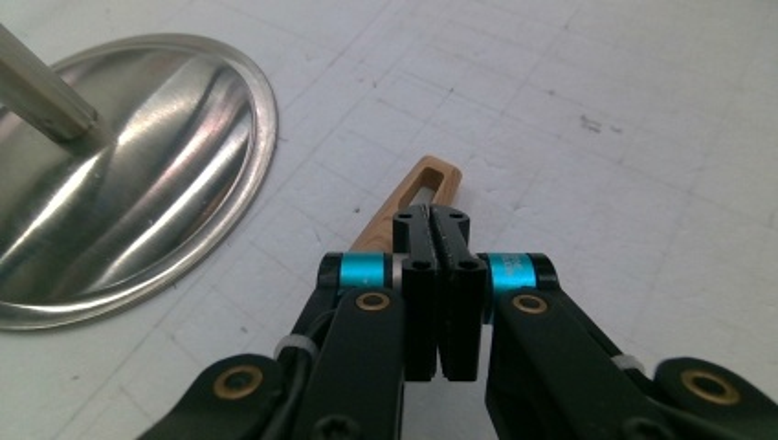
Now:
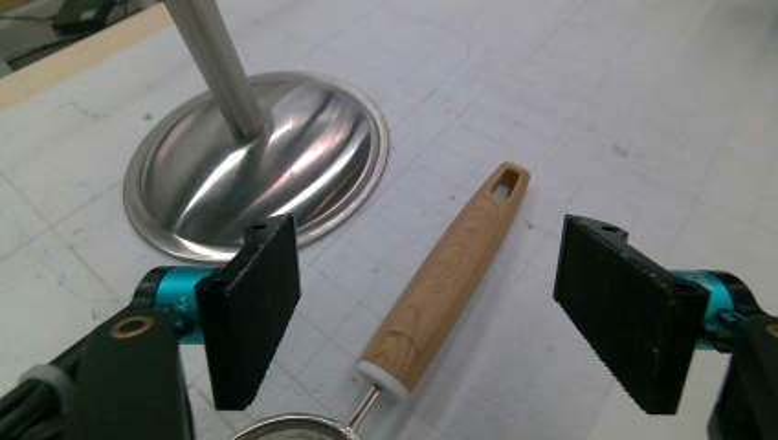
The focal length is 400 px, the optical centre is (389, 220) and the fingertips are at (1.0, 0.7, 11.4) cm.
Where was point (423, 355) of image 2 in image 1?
out of view
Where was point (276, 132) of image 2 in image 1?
[127, 132]
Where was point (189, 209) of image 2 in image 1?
[14, 253]
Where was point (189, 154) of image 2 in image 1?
[16, 172]
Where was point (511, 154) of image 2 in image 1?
[439, 139]
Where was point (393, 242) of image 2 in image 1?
[271, 284]
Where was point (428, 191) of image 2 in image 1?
[324, 202]
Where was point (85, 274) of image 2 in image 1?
out of view
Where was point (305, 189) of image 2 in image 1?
[164, 212]
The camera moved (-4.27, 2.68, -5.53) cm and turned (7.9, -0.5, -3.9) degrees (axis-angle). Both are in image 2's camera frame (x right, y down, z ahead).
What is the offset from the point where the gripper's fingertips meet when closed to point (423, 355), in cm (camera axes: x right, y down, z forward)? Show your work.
Match in image 1: out of view, so can't triangulate
Depth by eye ≈ 13.8 cm
Right of the camera = (x - centre x) × depth / focal length = (423 - 389) × 13.8 / 400 = 1.2 cm
Down from the camera = (y - centre y) × depth / focal length = (355 - 220) × 13.8 / 400 = 4.7 cm
From the fingertips = (right, down, depth) - fingertips = (1.2, 4.7, 13.8) - (1.0, 0.7, 11.4) = (0.2, 4.0, 2.4) cm
Between the fingers? no
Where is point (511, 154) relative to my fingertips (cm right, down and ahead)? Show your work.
Match in image 1: (439, 139)
Lens distortion: small
Without the rotation = (439, 139) rotated by (-7.9, 0.5, 3.9) degrees = (445, 199)
Disparity in x = 445 - 511 = -66 px
Pixels from centre = 445 - 389 = 56 px
Depth = (focal length × move right - pixels from centre × move ahead) / disparity = (400 × (-4.27) - 56 × (-5.53)) / (-66) = (-1708 - (-309.68)) / (-66) = -1398.32 / (-66) = 21.2 cm
Right of the camera = (x - centre x) × depth / focal length = (511 - 389) × 21.2 / 400 = 6.5 cm
Down from the camera = (y - centre y) × depth / focal length = (154 - 220) × 21.2 / 400 = -3.5 cm
From the fingertips = (right, down, depth) - fingertips = (6.5, -3.5, 21.2) - (1.0, 0.7, 11.4) = (5.5, -4.2, 9.8) cm
Between the fingers? no
